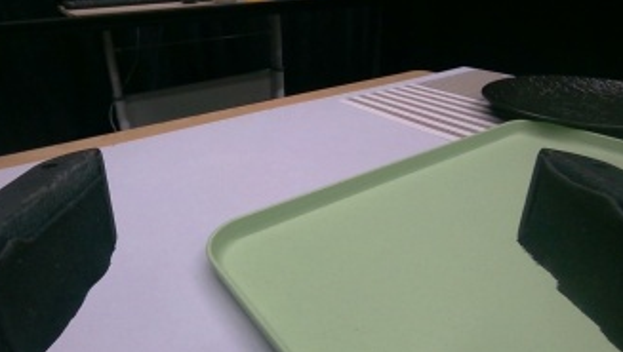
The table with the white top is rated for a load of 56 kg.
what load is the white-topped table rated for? 56 kg
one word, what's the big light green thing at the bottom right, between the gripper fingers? Tray
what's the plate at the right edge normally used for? It's normally used for serving or holding food.
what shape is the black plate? The black plate is round.
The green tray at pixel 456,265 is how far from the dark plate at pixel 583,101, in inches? Just about 15.3 inches.
